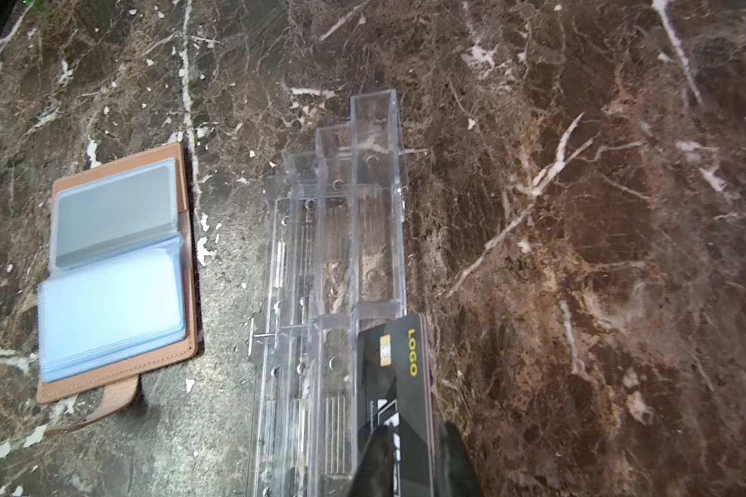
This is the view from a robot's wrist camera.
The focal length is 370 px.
1. Sideways adjustment for the grey card at <115, 212>? (in cm)
22.1 centimeters left, roughly.
2. Depth to the grey card at <115, 212>, please. (in cm)
About 27.8 centimeters from the camera.
